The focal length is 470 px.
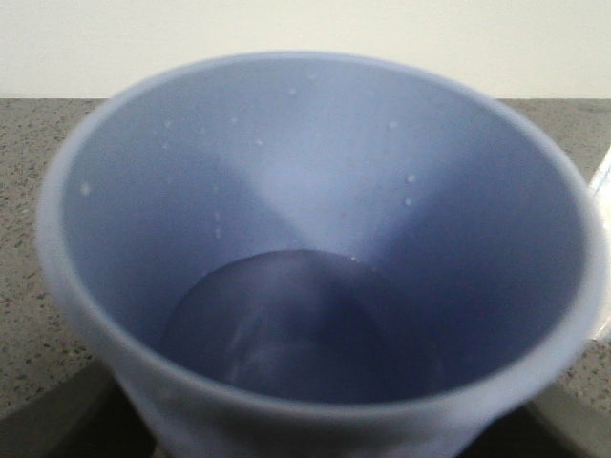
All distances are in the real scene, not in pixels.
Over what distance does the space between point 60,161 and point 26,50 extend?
0.267 m

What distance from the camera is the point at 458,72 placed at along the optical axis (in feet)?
1.096

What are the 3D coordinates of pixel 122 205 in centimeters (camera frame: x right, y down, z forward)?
(-3.3, -0.2, 8.6)

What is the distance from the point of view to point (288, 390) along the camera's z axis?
4.66 inches

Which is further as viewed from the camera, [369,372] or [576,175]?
[369,372]

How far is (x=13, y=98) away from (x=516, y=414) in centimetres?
32.7

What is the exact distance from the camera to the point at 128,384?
0.199 ft

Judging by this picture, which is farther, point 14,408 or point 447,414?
point 14,408

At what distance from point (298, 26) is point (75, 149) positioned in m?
0.252

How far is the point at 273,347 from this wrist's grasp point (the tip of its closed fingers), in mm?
14

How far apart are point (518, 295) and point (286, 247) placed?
0.062 meters

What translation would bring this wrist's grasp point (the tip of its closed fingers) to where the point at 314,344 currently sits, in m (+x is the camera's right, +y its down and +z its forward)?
(0.000, 0.002, 0.009)

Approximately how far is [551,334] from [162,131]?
7.4 centimetres

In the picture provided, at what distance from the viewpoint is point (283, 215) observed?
12.0 cm

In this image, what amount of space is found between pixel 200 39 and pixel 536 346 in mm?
284

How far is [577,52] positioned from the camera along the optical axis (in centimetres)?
33.6

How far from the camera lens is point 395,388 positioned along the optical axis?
0.259 ft

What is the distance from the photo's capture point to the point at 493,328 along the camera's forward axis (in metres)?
0.085

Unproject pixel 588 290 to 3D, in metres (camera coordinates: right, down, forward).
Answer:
(0.038, 0.010, 0.063)

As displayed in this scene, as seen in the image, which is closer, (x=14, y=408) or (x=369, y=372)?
(x=369, y=372)

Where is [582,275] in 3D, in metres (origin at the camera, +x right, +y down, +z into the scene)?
(0.039, 0.008, 0.065)

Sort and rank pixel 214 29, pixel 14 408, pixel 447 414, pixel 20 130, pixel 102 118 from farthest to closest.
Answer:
pixel 214 29 > pixel 20 130 > pixel 14 408 > pixel 102 118 > pixel 447 414

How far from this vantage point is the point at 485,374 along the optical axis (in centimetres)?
8.2

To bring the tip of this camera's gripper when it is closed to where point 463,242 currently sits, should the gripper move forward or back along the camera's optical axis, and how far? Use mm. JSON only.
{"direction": "back", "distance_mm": 20}

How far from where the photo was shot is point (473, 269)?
9.4 cm

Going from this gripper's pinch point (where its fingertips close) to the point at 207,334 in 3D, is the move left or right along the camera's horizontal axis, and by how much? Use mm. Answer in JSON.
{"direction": "left", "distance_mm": 27}

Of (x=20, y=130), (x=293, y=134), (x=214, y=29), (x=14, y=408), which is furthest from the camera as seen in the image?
(x=214, y=29)
